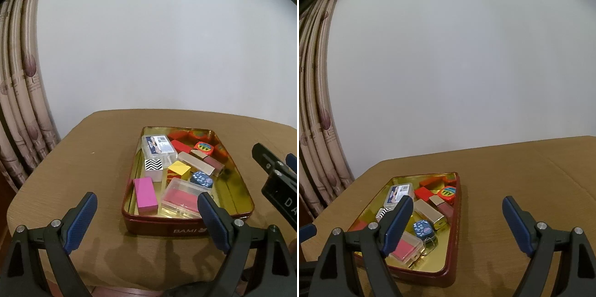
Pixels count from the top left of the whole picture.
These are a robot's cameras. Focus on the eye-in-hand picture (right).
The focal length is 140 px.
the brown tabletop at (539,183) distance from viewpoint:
0.296 m
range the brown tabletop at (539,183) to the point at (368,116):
0.815 m
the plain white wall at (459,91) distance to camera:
0.549 m
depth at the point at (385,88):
0.607 m
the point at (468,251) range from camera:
0.177 m
